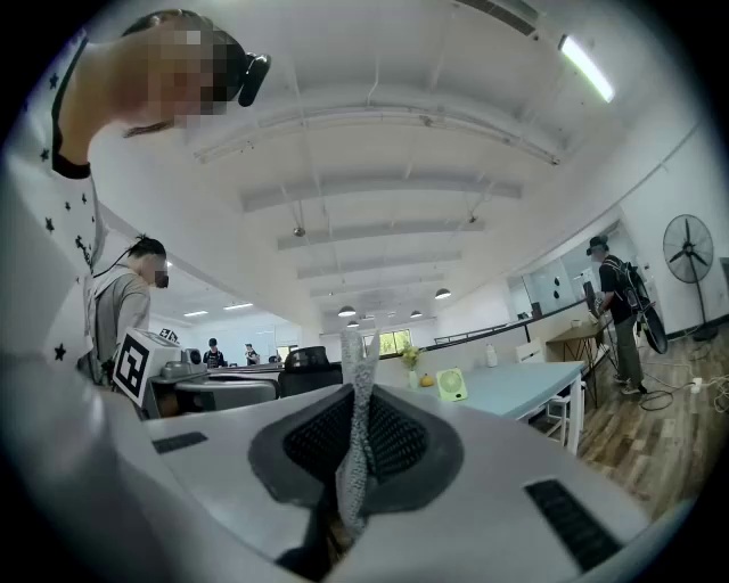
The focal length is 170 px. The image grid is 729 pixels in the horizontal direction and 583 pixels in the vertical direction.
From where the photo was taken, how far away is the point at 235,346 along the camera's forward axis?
482.4cm

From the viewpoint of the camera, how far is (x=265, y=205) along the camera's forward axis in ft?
7.742

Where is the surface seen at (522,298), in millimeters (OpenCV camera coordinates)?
(4725, 63, 4091)

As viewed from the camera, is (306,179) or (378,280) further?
(378,280)

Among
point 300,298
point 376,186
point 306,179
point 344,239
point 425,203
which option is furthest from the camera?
point 300,298

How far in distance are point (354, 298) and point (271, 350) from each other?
3.494m

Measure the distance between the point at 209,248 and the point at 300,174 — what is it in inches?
67.43

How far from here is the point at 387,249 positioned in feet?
15.770

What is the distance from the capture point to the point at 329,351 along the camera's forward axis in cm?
622.5

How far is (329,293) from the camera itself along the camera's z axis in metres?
5.977

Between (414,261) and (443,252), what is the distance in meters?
1.134

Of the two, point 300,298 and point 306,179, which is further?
point 300,298

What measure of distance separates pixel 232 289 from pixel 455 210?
484.2cm

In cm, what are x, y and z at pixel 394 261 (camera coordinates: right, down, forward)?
(92.2, -112.5, 530.6)

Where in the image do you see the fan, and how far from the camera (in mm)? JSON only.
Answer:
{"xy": [452, 385], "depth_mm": 745}

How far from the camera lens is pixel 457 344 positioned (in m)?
1.290

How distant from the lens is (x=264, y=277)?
3359mm

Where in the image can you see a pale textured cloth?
(360,371)

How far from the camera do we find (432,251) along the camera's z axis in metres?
5.206
